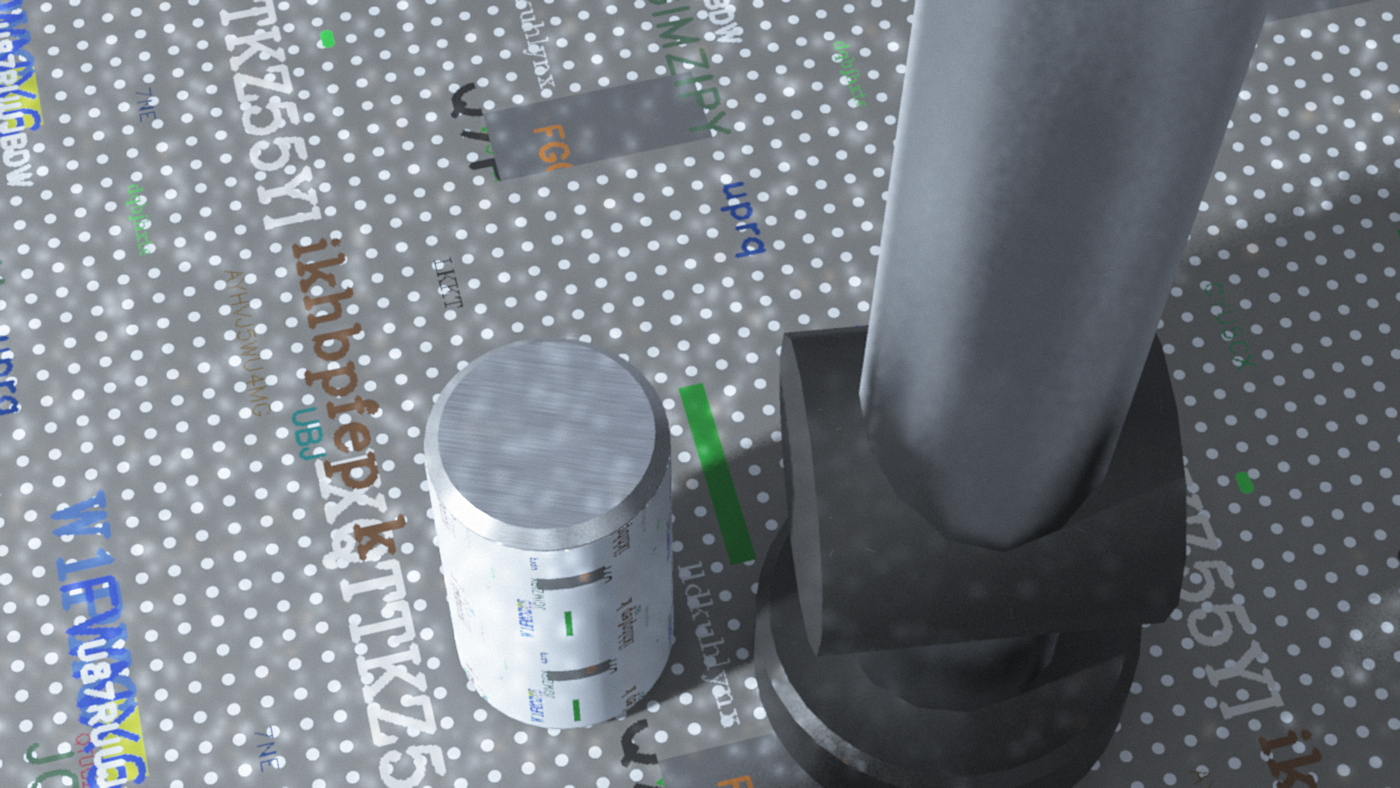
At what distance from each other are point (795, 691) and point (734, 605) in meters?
0.059

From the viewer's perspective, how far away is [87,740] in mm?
788

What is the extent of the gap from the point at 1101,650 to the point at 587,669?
5.88 inches

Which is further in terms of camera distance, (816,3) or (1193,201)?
(816,3)

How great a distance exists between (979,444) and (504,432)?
0.481ft

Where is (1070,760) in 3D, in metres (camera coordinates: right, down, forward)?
(0.106, 0.105, 0.752)

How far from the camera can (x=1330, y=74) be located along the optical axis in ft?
3.019

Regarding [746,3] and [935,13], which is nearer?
[935,13]

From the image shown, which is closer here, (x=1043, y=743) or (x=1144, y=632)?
(x=1043, y=743)

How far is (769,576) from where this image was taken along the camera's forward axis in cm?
77.9

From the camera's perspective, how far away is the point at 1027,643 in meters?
0.728

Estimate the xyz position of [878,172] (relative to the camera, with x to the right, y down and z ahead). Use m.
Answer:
(0.061, -0.075, 0.898)

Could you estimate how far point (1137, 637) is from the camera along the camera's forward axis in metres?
0.771

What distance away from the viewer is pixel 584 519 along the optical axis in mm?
689

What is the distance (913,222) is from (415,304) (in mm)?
340

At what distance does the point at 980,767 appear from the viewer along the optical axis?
2.449ft

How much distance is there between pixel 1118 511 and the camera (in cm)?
66.6
